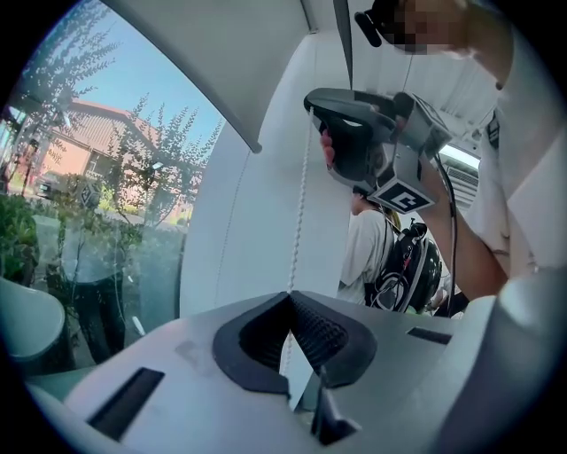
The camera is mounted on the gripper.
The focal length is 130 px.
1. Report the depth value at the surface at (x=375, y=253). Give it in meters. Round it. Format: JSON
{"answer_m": 0.49}
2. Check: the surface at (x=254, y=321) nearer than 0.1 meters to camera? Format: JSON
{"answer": true}
